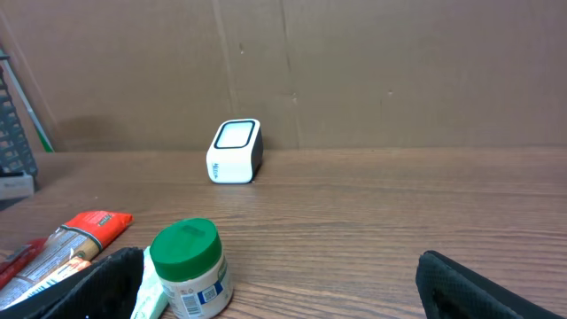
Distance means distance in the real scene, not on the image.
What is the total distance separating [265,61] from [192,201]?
31.4 cm

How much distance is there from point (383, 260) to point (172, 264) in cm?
22.8

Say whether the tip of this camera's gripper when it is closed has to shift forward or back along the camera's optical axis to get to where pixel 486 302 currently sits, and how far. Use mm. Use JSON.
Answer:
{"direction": "back", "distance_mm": 31}

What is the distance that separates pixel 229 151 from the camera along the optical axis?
530mm

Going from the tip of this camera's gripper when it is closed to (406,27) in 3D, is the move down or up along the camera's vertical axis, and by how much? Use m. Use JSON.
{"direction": "up", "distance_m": 0.263}

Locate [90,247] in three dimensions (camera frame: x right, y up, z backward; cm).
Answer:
(-26.2, -12.3, -39.3)

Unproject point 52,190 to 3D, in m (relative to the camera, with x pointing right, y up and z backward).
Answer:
(-0.505, -0.072, -0.629)

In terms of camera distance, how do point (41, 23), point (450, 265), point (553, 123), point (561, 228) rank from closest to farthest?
point (450, 265), point (561, 228), point (553, 123), point (41, 23)

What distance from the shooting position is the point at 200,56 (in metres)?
0.629

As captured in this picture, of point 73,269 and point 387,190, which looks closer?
point 73,269

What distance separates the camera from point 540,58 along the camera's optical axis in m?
0.462

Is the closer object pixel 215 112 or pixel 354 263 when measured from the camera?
pixel 354 263

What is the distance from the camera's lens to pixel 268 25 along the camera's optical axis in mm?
560

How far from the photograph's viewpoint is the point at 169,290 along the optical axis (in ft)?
0.878

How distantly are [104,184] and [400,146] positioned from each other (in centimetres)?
63.6

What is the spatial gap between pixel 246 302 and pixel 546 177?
471mm

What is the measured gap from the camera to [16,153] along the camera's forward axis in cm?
58.7

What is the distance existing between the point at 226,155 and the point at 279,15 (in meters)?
0.285

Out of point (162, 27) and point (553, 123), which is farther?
point (162, 27)

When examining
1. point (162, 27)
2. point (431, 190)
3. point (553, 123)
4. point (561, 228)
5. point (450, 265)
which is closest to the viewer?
point (450, 265)

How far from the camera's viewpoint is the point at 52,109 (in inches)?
32.72

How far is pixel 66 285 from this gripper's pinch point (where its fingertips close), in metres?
0.058

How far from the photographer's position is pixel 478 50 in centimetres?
48.1

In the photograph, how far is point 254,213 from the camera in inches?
17.62

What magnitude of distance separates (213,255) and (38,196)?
0.569m

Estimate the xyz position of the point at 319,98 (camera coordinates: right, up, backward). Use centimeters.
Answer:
(7.9, 12.3, -59.5)

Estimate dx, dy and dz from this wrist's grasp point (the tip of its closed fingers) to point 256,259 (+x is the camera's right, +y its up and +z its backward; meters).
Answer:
(-0.030, -0.090, -0.262)
